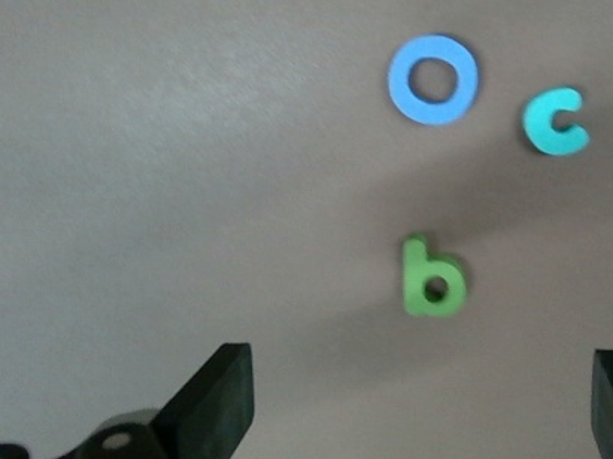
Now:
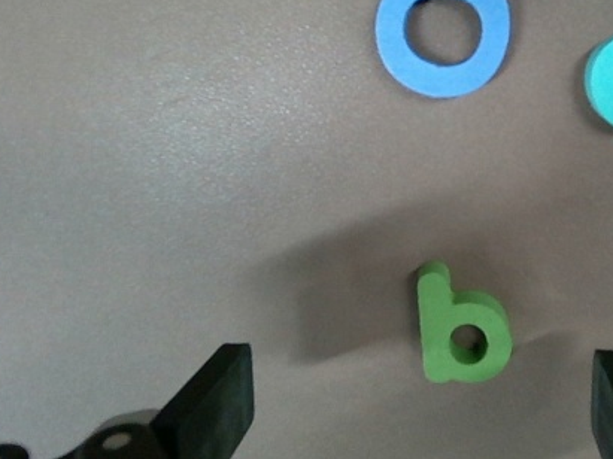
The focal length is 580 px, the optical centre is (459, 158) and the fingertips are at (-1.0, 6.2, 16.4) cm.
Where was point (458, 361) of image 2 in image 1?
[428, 301]
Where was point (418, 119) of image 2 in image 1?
[412, 136]
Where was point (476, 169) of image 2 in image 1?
[448, 171]
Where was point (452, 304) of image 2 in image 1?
[426, 261]
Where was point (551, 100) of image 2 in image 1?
[500, 130]
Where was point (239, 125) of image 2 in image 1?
[283, 129]
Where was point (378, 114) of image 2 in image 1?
[384, 130]
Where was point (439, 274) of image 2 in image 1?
[419, 241]
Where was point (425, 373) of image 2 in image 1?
[405, 308]
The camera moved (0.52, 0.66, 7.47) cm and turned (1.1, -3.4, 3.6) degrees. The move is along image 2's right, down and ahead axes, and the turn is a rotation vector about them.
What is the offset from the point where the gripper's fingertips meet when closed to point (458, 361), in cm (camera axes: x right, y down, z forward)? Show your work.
Same point in image 1: (428, 301)
Lens distortion: small
Corrected for the turn = (428, 301) rotated by (-1.1, 3.4, -3.6) degrees = (472, 313)
Shift in y = 313 - 361 = -48 px
Pixels from centre = 313 - 158 = 155 px
Depth = (focal length · move down - pixels from centre · move ahead) / shift = (580 · 0.66 - 155 · 7.47) / (-48) = (382.8 - 1157.85) / (-48) = -775.05 / (-48) = 16.1 cm
Right of the camera = (x - centre x) · depth / focal length = (458 - 459) · 16.1 / 580 = 0.0 cm
Down from the camera = (y - centre y) · depth / focal length = (361 - 158) · 16.1 / 580 = 5.6 cm
From the fingertips = (right, down, depth) - fingertips = (0.0, 5.6, 16.1) - (-1.0, 6.2, 16.4) = (1.0, -0.6, -0.3) cm
Between the fingers? yes
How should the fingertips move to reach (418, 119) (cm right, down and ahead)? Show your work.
Same point in image 1: (412, 136)
Lens distortion: small
Corrected for the turn = (412, 136) rotated by (-1.1, 3.4, -3.6) degrees = (446, 149)
Shift in y = 149 - 119 = 30 px
Pixels from centre = 149 - 158 = -9 px
Depth = (focal length · move down - pixels from centre · move ahead) / shift = (580 · 0.66 - (-9) · 7.47) / 30 = (382.8 - (-67.23)) / 30 = 450.03 / 30 = 15.0 cm
Right of the camera = (x - centre x) · depth / focal length = (418 - 459) · 15.0 / 580 = -1.1 cm
Down from the camera = (y - centre y) · depth / focal length = (119 - 158) · 15.0 / 580 = -1.0 cm
From the fingertips = (right, down, depth) - fingertips = (-1.1, -1.0, 15.0) - (-1.0, 6.2, 16.4) = (-0.1, -7.2, -1.4) cm
Between the fingers? no
